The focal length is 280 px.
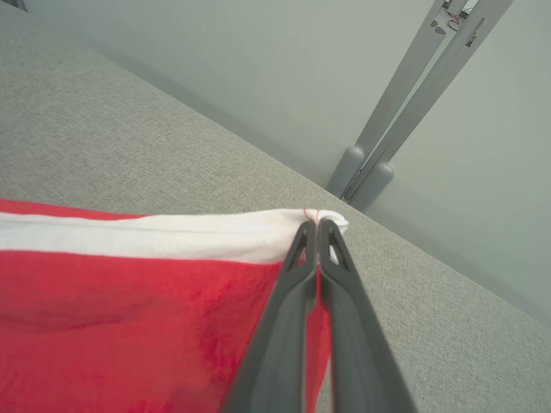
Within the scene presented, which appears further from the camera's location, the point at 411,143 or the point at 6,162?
the point at 411,143

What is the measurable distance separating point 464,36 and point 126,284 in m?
0.460

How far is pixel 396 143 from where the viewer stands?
1.612 feet

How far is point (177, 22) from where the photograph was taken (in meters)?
0.562

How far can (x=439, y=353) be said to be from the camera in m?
0.220

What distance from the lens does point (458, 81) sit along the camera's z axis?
1.232 feet

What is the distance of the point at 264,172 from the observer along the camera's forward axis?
30.2 cm

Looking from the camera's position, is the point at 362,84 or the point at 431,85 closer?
the point at 431,85

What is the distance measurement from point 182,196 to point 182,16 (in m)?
0.467

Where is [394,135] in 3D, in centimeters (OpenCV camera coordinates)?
(21.2, -12.7, 48.5)

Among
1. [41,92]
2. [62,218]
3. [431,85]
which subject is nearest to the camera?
[62,218]

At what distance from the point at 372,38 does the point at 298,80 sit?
14.8 cm

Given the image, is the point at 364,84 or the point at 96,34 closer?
the point at 364,84

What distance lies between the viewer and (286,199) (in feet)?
0.934

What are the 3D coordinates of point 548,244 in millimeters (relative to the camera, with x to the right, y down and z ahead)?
(491, 69, 449)

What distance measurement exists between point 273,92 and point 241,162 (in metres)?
0.307

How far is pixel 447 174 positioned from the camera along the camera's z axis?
475 millimetres

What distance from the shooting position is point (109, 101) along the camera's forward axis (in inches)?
12.02

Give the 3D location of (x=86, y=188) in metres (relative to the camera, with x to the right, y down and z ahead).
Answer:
(-0.148, -0.014, 0.237)

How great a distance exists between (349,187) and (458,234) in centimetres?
24.5

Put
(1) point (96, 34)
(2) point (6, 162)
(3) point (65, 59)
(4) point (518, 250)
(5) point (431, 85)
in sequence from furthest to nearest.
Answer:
(1) point (96, 34) → (4) point (518, 250) → (5) point (431, 85) → (3) point (65, 59) → (2) point (6, 162)

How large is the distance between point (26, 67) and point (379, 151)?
1.655 ft

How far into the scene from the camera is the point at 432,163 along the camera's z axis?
0.479 meters
